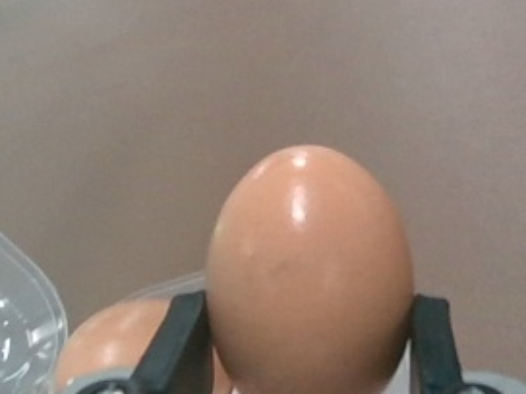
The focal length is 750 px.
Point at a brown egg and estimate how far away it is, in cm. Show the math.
Location: (310, 286)
Opposite edges: (207, 289), (412, 289)
Apparent size = 412 - 207 = 205 px
True size: about 4.1 cm
Distance from the camera = focal length * true size / apparent size = 750 * 4.1 / 205 = 15.0 cm
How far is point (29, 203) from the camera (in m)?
0.395
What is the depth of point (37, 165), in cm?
43.6
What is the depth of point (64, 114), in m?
0.494
